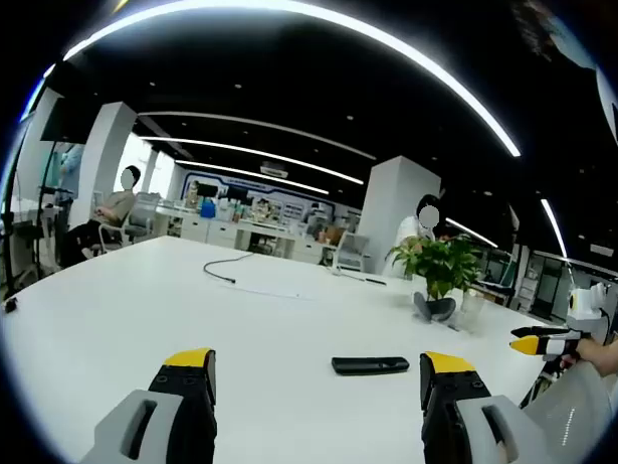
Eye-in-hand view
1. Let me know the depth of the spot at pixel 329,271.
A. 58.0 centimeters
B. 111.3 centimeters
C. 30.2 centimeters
B
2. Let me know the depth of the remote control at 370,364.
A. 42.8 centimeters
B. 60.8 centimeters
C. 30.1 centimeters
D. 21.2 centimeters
C
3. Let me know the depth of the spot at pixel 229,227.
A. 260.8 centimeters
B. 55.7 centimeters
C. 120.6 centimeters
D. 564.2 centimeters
A
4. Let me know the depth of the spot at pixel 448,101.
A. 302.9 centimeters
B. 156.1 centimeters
B
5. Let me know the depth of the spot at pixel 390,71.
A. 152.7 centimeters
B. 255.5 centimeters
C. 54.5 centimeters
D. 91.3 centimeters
A
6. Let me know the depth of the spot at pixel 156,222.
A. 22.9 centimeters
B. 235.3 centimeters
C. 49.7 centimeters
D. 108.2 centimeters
B
